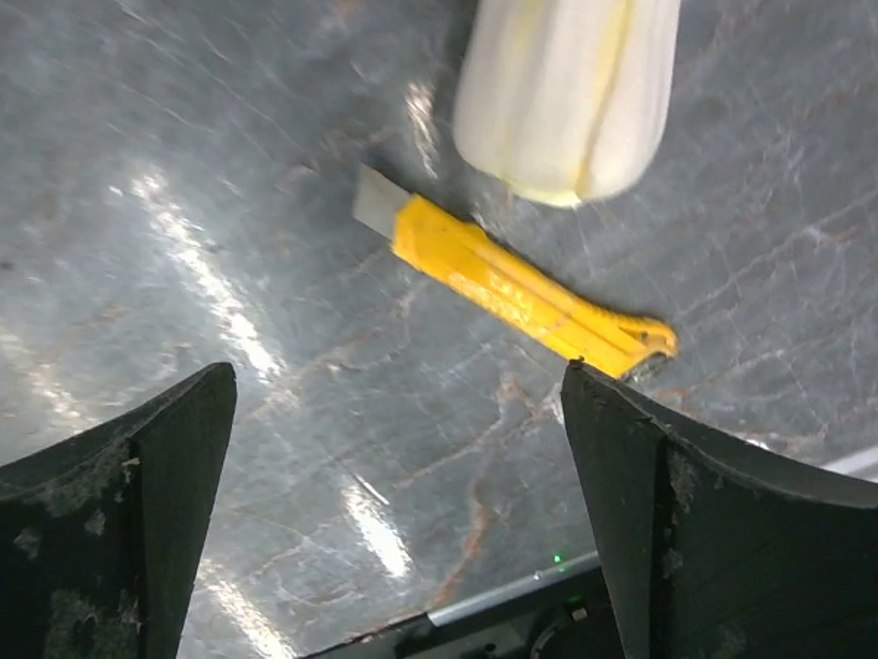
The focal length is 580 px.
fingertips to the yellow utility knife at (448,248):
0.07 m
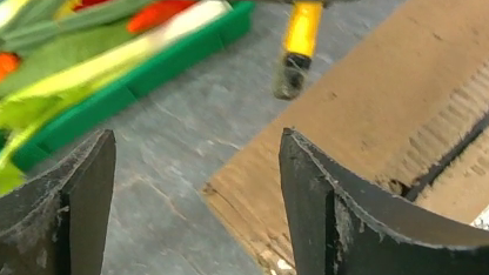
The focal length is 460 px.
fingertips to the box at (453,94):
0.21 m
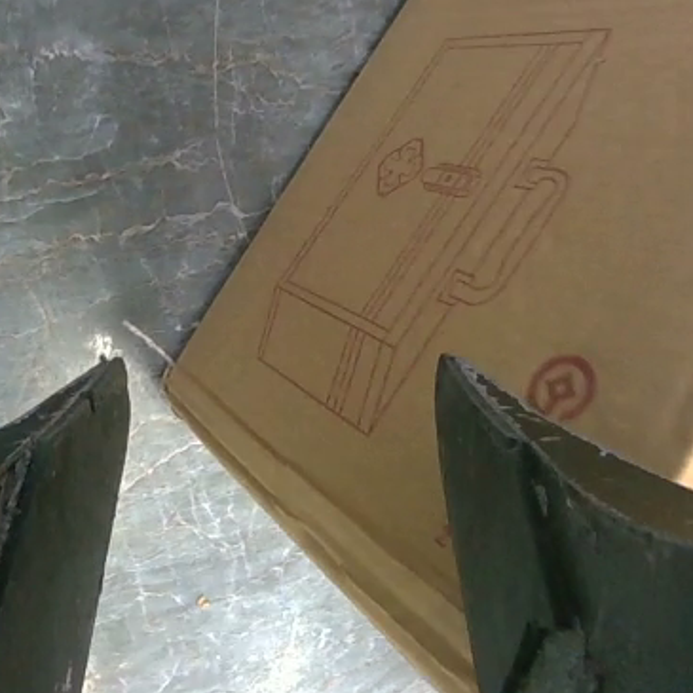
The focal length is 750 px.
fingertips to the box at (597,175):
0.09 m
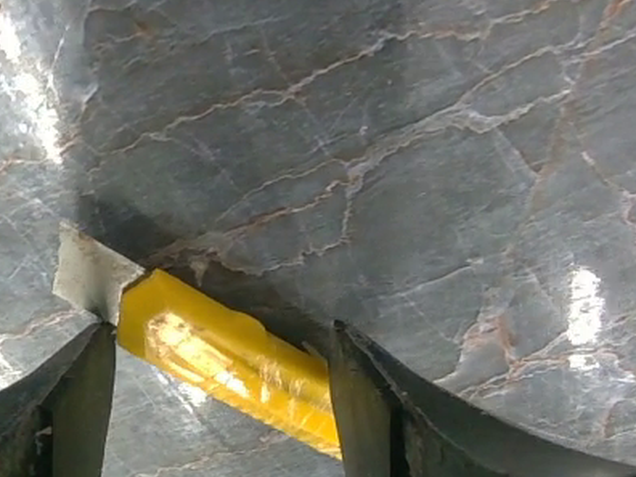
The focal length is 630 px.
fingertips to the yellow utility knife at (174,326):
0.02 m
